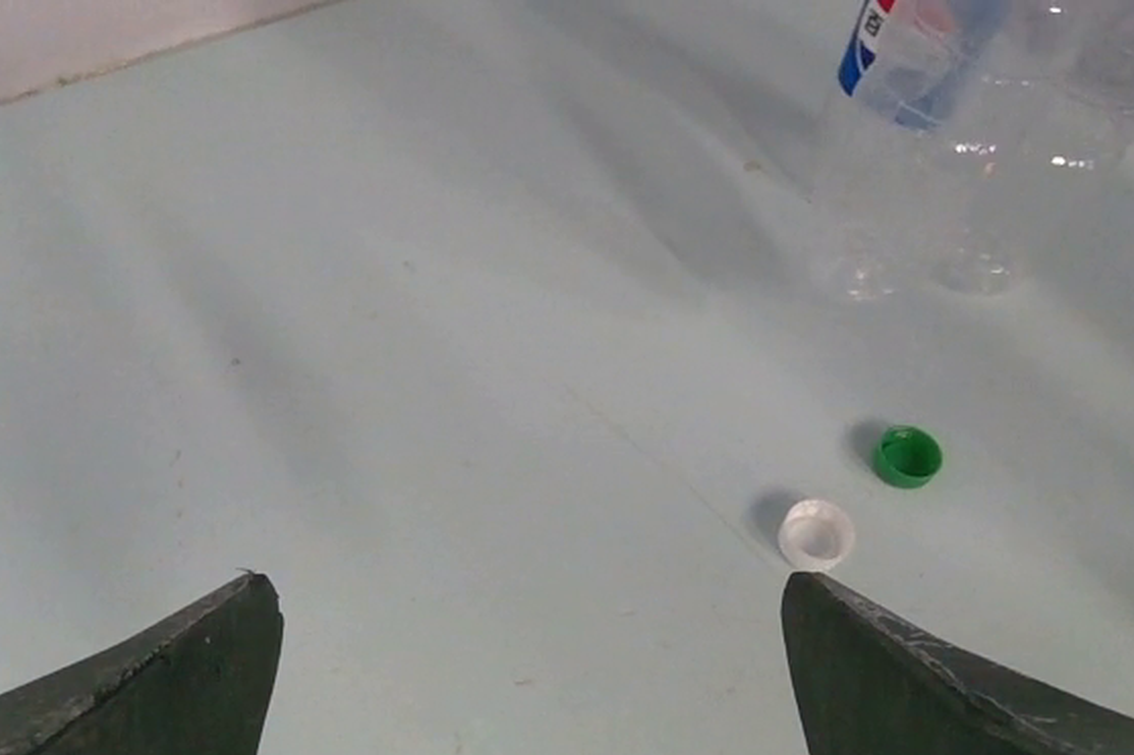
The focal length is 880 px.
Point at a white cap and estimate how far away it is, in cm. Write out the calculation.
Pixel: (815, 538)
Opposite edges: (778, 535), (854, 535)
Size in pixels = 854 − 778 = 76 px
True size ≈ 3.5 cm
Distance from the camera = focal length × true size / size in pixels = 880 × 3.5 / 76 = 40.5 cm
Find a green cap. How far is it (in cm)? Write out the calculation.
Pixel: (906, 458)
Opposite edges: (874, 456), (941, 456)
Size in pixels = 941 − 874 = 67 px
True size ≈ 3.3 cm
Distance from the camera = focal length × true size / size in pixels = 880 × 3.3 / 67 = 43.3 cm
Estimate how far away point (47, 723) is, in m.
0.084
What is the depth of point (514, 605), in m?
0.371
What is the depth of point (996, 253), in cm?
48.0
